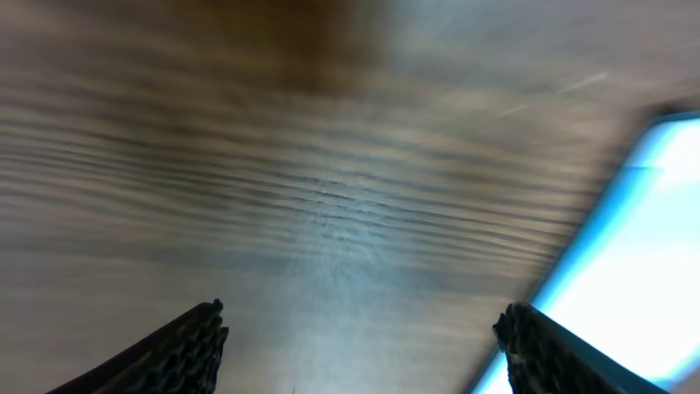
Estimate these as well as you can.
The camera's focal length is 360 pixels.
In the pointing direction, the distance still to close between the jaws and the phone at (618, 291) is 1.0 inches.
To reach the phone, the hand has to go right.
